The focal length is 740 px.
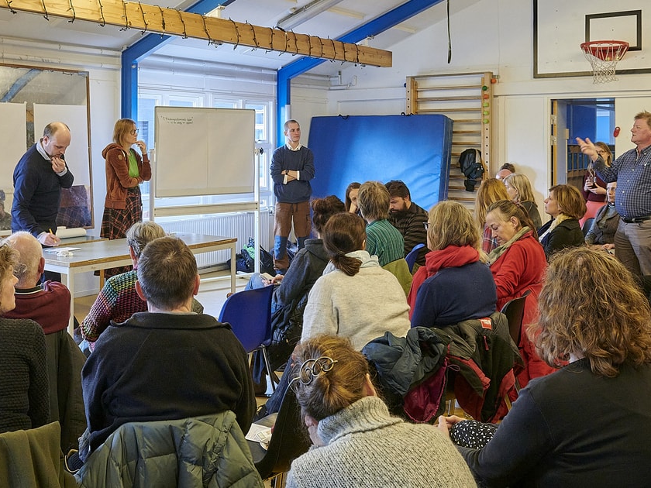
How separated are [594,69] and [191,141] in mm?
4349

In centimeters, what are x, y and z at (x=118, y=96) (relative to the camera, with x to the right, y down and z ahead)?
(-202, -144, 714)

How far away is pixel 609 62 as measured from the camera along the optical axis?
26.3ft

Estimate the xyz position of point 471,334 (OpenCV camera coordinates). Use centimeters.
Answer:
(57, 35, 295)

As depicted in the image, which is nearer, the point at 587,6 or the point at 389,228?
the point at 389,228

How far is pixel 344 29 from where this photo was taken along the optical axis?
8.56 meters

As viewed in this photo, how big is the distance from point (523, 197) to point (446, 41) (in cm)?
449

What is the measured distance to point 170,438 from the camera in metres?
1.91

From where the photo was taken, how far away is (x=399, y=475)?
4.48 ft

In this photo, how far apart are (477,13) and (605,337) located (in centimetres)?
772

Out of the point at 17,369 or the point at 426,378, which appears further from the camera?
the point at 426,378

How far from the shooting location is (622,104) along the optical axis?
8.05 m

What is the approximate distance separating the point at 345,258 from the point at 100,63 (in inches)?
191

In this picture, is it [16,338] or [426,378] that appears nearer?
[16,338]

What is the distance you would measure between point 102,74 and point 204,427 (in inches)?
226

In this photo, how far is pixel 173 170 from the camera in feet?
23.2

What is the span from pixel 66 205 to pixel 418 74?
15.5ft

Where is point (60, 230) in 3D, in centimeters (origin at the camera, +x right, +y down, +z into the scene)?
(-202, -10, 555)

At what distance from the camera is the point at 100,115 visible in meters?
6.97

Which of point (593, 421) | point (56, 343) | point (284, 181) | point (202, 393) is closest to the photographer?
point (593, 421)

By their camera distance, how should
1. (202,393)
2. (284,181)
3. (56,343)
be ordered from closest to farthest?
(202,393) < (56,343) < (284,181)

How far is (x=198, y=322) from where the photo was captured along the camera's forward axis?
201 cm

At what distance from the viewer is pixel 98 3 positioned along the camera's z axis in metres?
5.59
